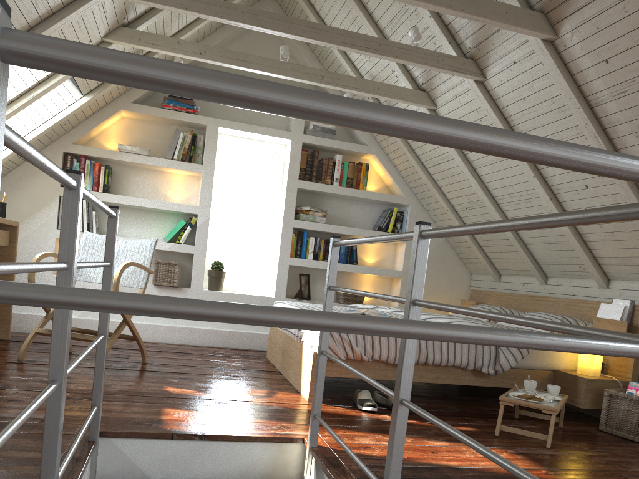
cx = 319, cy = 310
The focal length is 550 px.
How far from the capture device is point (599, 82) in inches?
98.9

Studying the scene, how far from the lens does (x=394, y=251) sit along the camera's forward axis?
5.11 m

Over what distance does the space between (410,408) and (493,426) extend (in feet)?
5.54

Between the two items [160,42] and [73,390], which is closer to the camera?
[73,390]

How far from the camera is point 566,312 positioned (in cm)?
368

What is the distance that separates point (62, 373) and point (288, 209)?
361 centimetres

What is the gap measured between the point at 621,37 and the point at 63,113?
330cm

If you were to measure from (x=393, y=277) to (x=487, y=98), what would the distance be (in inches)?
79.0

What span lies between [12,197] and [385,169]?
9.81ft

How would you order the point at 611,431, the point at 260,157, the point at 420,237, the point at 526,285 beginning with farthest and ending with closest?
the point at 260,157
the point at 526,285
the point at 611,431
the point at 420,237

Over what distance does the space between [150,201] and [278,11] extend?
1868 millimetres

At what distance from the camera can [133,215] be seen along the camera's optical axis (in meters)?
4.51

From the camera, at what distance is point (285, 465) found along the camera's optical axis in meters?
2.25

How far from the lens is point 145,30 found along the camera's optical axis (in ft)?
11.3

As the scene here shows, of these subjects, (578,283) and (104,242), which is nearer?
(104,242)

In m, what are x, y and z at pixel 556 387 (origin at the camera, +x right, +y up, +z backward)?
(1.23, -0.40, -2.85)

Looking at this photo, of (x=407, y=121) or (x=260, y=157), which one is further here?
(x=260, y=157)

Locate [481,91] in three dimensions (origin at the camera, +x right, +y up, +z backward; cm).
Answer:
(93, 126, -315)

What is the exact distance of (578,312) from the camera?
11.7ft

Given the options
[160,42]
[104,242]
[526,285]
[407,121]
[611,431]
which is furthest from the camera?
[526,285]

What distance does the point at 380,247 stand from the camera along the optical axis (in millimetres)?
5073

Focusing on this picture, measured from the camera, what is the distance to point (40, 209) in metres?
4.15

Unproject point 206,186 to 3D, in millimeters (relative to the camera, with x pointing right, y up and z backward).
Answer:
(-916, 1008, -4437)
